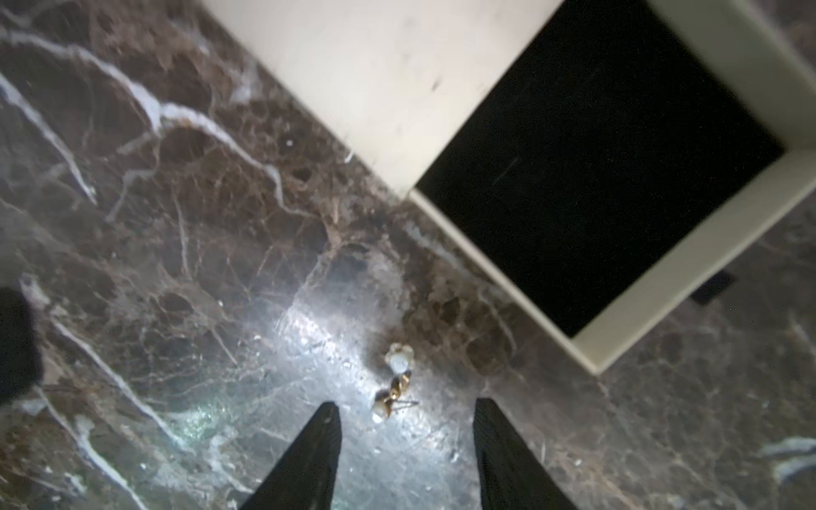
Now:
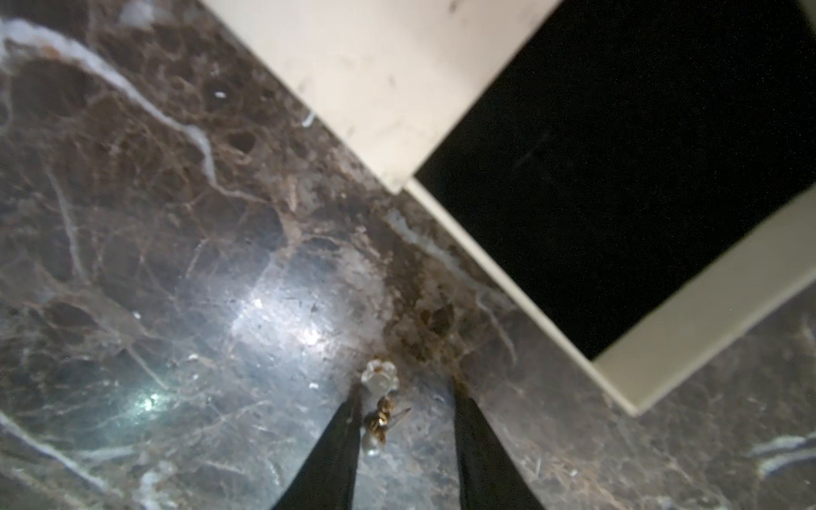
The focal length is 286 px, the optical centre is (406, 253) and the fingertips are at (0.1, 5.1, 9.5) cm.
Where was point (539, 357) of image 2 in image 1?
[535, 346]
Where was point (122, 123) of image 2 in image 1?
[224, 165]
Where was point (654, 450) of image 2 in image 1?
[656, 443]
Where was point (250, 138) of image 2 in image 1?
[308, 172]
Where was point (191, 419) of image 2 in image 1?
[252, 390]
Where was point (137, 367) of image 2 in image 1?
[217, 345]
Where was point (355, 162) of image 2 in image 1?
[381, 186]
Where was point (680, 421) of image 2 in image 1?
[679, 415]
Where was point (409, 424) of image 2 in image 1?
[424, 403]
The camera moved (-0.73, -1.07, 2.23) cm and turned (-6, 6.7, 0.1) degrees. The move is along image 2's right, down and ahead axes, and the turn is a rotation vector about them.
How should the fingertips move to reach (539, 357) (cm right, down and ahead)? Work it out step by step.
Same point in image 1: (535, 346)
Lens distortion: small
With the camera's turn undone = (535, 346) rotated by (6, -6.7, -0.1) degrees = (494, 310)
Shift in y = 310 - 357 = -47 px
Pixels from centre = 310 - 253 = 57 px
Depth = (focal length * move down - pixels from centre * move ahead) / shift = (286 * (-1.07) - 57 * 2.23) / (-47) = (-306.02 - 127.11) / (-47) = -433.13 / (-47) = 9.2 cm
Right of the camera ≈ 4.3 cm
Down from the camera ≈ 3.1 cm
From the fingertips = (right, down, depth) - fingertips = (4.3, 3.1, 9.2) - (0.1, 5.1, 9.5) = (4.2, -2.0, -0.3) cm
Would closing now pinch that exact spot? no
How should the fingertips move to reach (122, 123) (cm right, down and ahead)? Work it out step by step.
Same point in image 1: (224, 165)
Lens distortion: small
With the camera's turn undone = (224, 165) rotated by (6, -6.7, -0.1) degrees = (164, 122)
Shift in x = 164 - 122 = 42 px
Pixels from centre = 164 - 406 = -242 px
Depth = (focal length * move right - pixels from centre * move ahead) / shift = (286 * (-0.73) - (-242) * 2.23) / 42 = (-208.78 - (-539.66)) / 42 = 330.88 / 42 = 7.9 cm
Right of the camera ≈ -7.9 cm
Down from the camera ≈ -3.3 cm
From the fingertips = (right, down, depth) - fingertips = (-7.9, -3.3, 7.9) - (0.1, 5.1, 9.5) = (-8.0, -8.4, -1.6) cm
Would closing now pinch that exact spot? no
